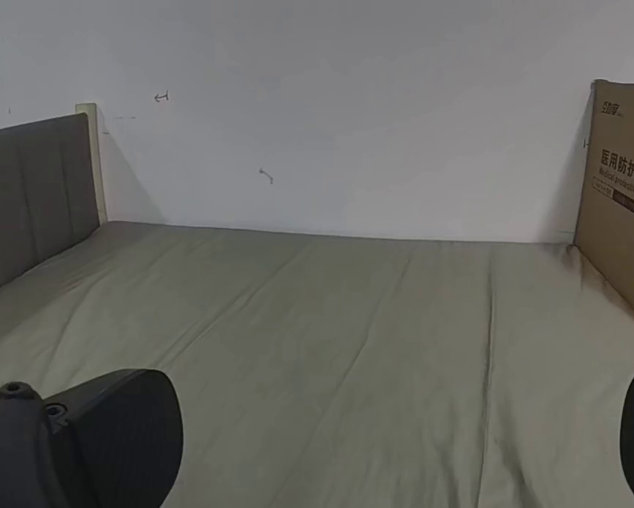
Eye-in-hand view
What distance is point (557,331) from the camera at?
Answer:
695 mm
Compute the norm of the vector from point (598,55) to point (178,68).
Answer:
1212 mm
From this vantage point, how far off is point (598,55)?
Answer:
866 mm
From where this photo was taken, how far away is point (455,405)?
Answer:
560 mm
Can you tell me whether point (181,473) or point (303,64) is closer to the camera?
Answer:
point (181,473)
